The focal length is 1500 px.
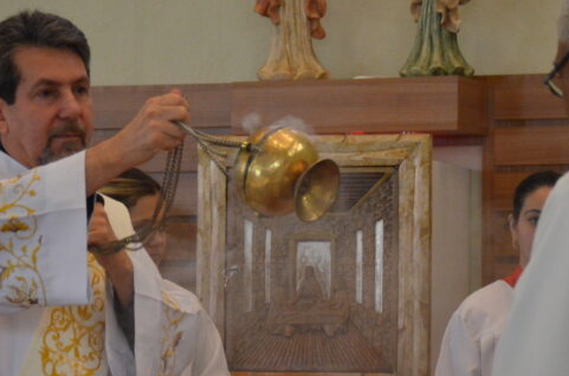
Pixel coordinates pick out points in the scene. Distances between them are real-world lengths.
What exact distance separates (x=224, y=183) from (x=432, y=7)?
3.07 ft

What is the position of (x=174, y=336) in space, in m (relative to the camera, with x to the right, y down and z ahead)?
(-0.24, 0.32, 3.23)

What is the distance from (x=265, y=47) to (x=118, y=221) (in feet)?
7.78

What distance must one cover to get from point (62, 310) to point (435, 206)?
85.2 inches

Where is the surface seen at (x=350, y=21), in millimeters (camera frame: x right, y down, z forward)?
(244, -612, 5534)

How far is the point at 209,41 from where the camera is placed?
5.71 m

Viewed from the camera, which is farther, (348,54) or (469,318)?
(348,54)

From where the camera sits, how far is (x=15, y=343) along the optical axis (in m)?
3.02

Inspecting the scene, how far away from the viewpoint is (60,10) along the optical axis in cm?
587

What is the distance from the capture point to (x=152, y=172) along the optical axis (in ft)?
18.3

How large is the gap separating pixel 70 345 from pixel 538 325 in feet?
3.75

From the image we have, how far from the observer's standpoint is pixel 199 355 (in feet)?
13.0

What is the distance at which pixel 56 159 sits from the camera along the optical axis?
315 cm

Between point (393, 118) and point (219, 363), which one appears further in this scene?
point (393, 118)

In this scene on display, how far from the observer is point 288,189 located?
9.33 feet

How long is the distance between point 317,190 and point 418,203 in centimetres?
190

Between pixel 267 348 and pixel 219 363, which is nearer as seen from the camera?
pixel 219 363

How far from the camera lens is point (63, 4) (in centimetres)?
586

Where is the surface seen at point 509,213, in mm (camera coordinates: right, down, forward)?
(787, 89, 5243)

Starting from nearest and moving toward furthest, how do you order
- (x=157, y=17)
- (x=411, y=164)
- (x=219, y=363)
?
(x=219, y=363), (x=411, y=164), (x=157, y=17)

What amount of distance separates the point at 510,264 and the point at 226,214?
103 centimetres

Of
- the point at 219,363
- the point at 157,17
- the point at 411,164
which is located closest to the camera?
the point at 219,363

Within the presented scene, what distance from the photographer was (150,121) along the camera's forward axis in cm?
271
